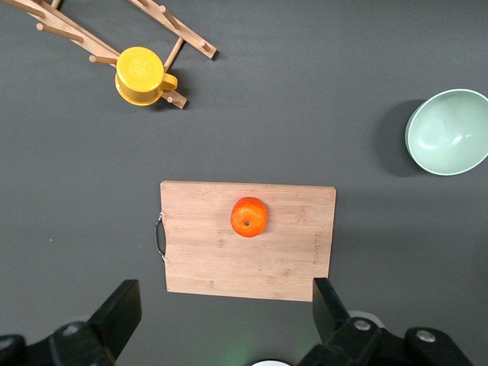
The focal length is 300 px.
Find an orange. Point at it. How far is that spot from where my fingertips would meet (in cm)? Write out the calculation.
Where the fingertips would meet: at (227, 297), depth ≈ 16.4 cm
Orange: at (249, 216), depth ≈ 50.7 cm
Forward = object depth − fingertip depth = 50.7 − 16.4 = 34.3 cm
Right of the fingertips ≈ 1.6 cm
Down from the fingertips ≈ -1.0 cm
Total distance = √(forward² + right² + down²) = √(34.3² + 1.6² + (-1.0)²) = 34.4 cm
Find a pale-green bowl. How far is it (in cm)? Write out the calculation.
Location: (448, 132)
Edges: (446, 91), (446, 175)
Size in the image = 175 − 91 = 84 px
Real size ≈ 13.5 cm
Depth = focal length × real size ÷ size in the image = 300 × 13.5 ÷ 84 = 48.2 cm
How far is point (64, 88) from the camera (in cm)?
55.0
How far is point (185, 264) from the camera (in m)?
0.603
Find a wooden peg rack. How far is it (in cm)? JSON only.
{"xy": [77, 34], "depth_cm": 47.5}
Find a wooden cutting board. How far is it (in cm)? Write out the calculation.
Location: (248, 267)
Edges: (166, 237), (330, 244)
Size in the image = √((330 − 166)² + (244 − 237)²) = 164 px
Real size ≈ 32.1 cm
Depth = focal length × real size ÷ size in the image = 300 × 32.1 ÷ 164 = 58.7 cm
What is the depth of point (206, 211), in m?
0.571
